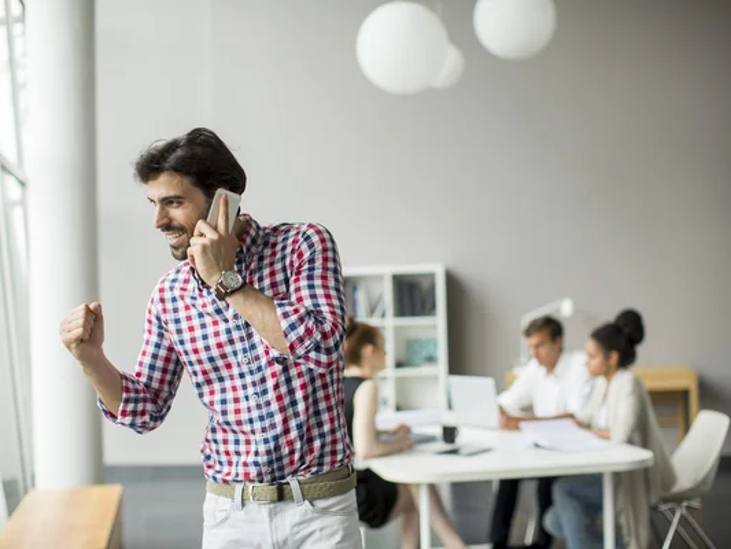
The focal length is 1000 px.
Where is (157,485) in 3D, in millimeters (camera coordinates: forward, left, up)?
(7858, 1634, -1651)

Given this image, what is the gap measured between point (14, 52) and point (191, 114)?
2525 millimetres

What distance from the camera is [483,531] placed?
5928 mm

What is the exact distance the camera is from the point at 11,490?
4.95 metres

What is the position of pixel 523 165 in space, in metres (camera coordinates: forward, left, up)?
(8.29, -1.30, 0.90)

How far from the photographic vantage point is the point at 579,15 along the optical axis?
830 cm

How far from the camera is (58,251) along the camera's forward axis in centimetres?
489

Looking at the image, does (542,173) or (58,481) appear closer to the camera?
(58,481)

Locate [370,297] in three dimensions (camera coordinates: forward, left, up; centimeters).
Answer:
(802, -4, -18)

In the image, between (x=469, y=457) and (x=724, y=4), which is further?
(x=724, y=4)

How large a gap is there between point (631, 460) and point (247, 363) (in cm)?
253

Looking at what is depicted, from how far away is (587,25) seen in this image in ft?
27.3

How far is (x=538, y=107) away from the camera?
8.30 metres

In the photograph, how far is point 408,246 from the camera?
8282 millimetres

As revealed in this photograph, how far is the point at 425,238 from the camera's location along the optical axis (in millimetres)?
8283

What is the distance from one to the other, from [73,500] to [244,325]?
260cm

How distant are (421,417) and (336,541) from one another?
9.92 ft

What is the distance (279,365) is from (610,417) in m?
2.97

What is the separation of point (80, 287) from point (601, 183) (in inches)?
190

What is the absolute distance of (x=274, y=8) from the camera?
8365 millimetres
